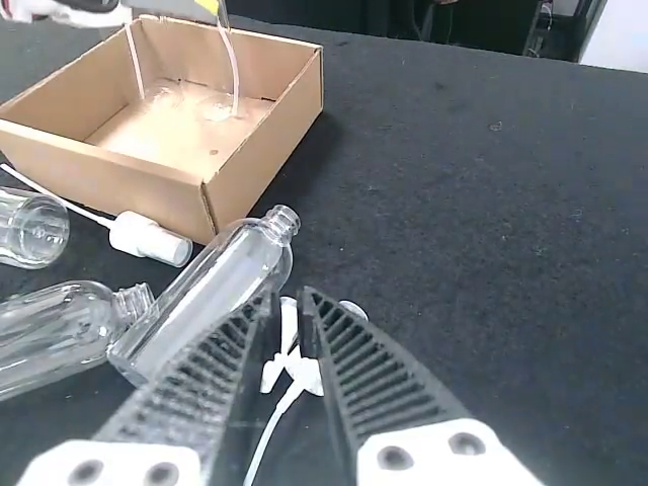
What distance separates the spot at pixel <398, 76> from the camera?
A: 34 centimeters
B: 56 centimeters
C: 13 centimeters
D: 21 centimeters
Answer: A
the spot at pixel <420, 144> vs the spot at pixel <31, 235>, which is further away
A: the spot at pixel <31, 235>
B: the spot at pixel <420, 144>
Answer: B
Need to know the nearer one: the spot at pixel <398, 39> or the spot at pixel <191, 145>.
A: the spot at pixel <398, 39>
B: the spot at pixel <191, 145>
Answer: B
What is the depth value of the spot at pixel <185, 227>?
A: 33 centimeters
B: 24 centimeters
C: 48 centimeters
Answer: B
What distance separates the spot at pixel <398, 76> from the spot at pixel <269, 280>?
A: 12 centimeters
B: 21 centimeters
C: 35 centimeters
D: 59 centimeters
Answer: B
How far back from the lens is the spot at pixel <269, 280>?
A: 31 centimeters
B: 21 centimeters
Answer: B
